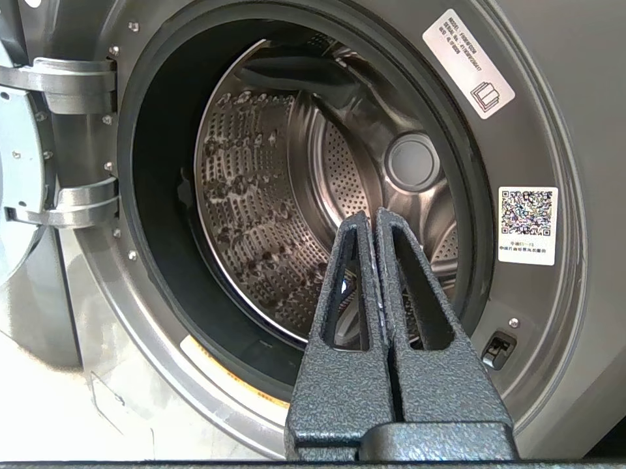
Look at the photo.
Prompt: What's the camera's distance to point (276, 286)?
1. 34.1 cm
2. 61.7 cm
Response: 2.

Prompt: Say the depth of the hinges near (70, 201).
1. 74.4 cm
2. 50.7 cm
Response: 2.

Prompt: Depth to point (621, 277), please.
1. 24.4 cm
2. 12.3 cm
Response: 1.

